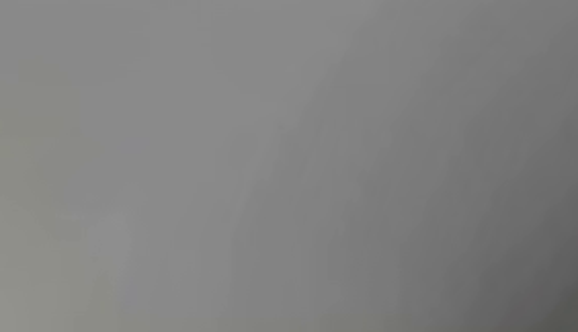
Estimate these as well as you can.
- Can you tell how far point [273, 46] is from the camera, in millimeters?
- 608 mm
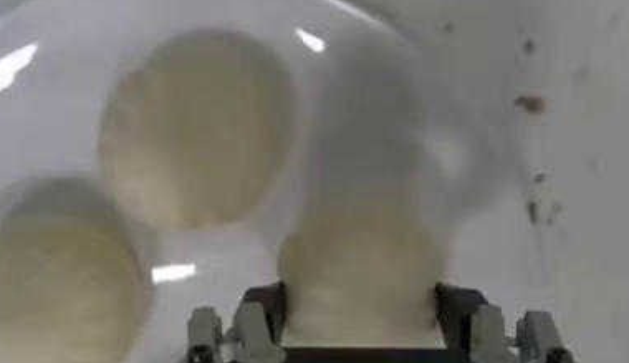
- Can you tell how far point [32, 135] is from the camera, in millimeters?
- 275 mm
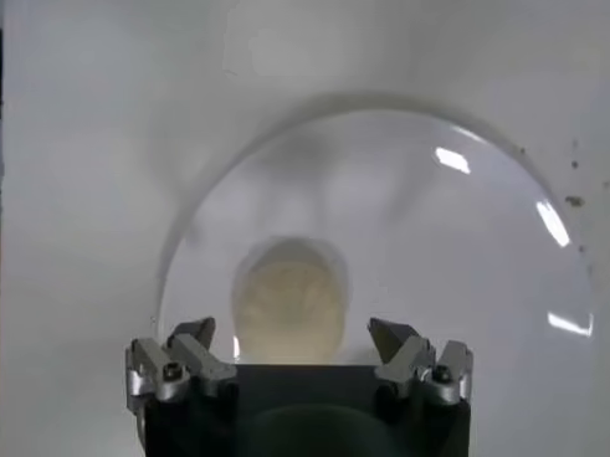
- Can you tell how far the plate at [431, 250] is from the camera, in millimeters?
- 316 mm
